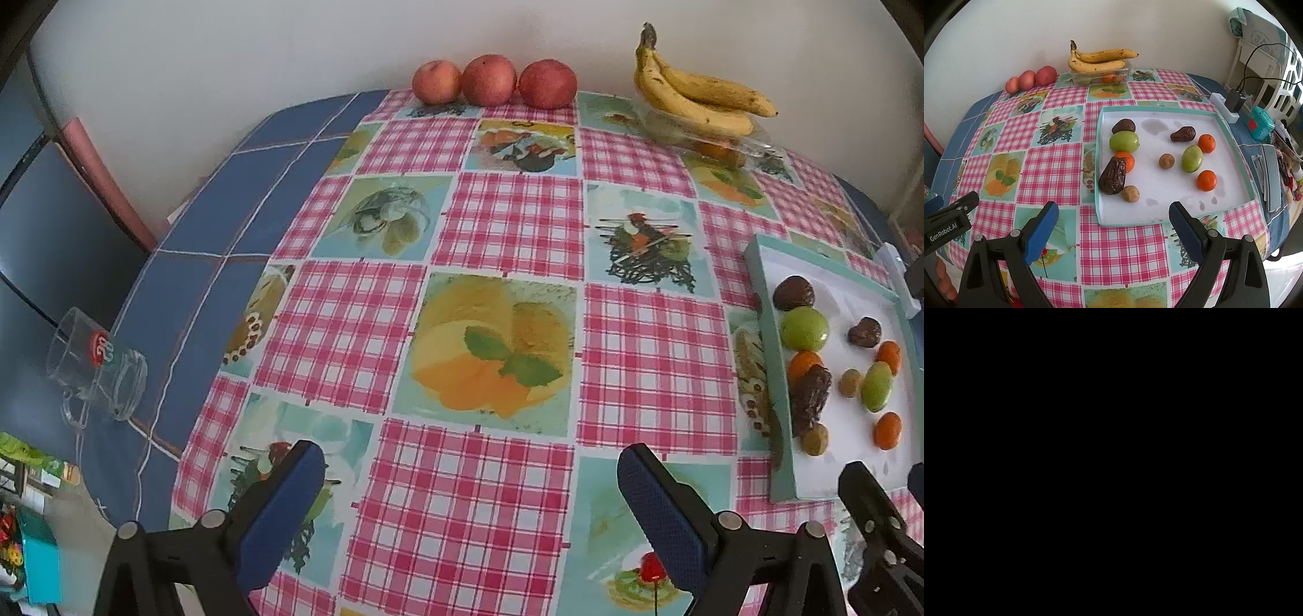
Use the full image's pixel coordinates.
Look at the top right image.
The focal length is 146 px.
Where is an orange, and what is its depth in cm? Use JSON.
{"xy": [1126, 160], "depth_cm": 22.0}
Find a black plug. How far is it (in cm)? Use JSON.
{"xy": [1229, 104], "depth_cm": 29.6}
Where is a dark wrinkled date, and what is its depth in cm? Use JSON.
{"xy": [1113, 177], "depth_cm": 19.9}
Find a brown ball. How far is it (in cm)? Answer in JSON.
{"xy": [1130, 193], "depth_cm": 20.1}
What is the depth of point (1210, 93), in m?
0.382
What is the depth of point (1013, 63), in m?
0.392
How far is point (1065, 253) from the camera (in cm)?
17.3
